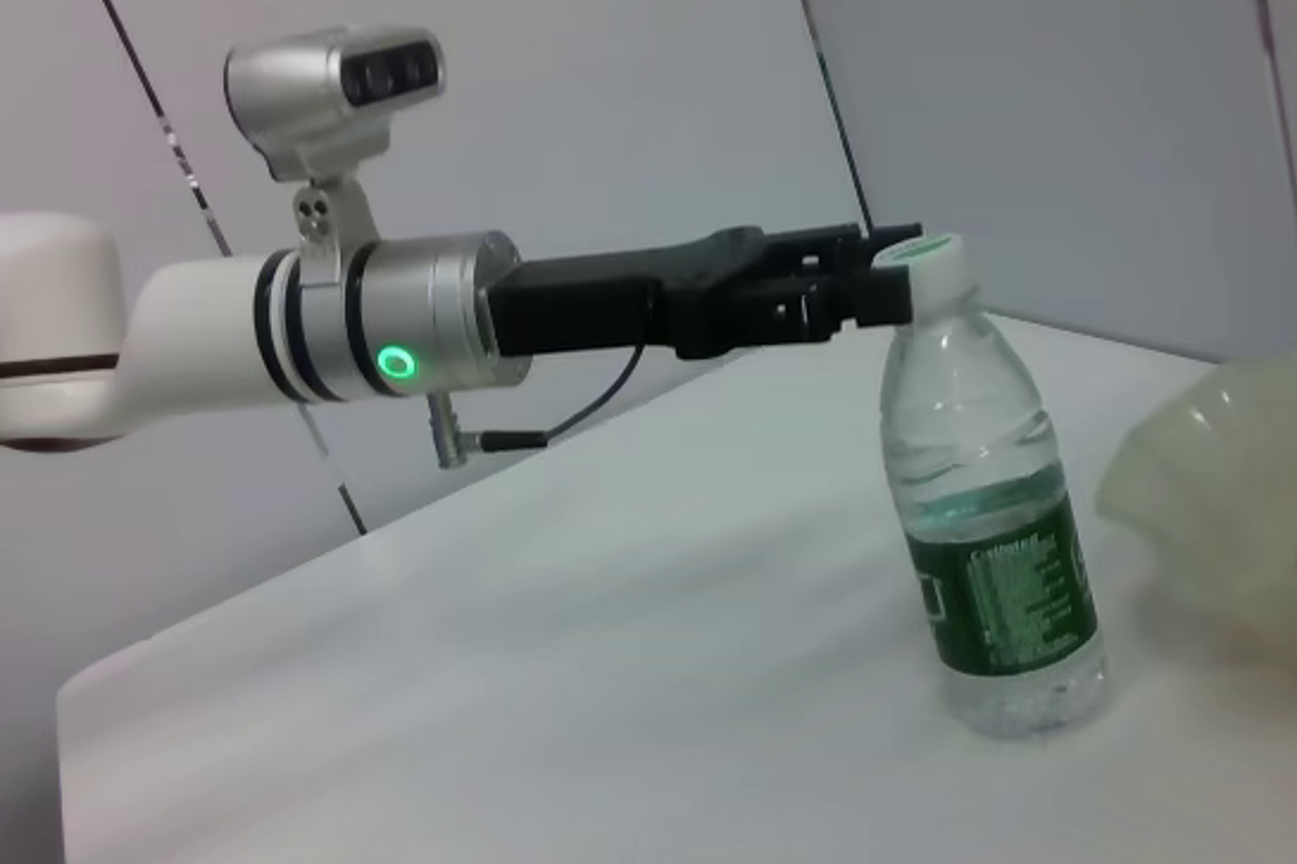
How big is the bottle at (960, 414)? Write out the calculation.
Real size ≈ 18.2 cm
Edges: (917, 241), (1039, 728)
Size in pixels = √((1039 - 917)² + (728 - 241)²) = 502 px
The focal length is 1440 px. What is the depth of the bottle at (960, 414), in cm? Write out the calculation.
Distance = focal length · real size / size in pixels = 1440 · 18.2 / 502 = 52.2 cm
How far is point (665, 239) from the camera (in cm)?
96.2
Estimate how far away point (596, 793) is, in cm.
57.4
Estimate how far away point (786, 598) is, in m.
0.67
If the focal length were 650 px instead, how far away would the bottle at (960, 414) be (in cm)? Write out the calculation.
Distance = focal length · real size / size in pixels = 650 · 18.2 / 502 = 23.6 cm
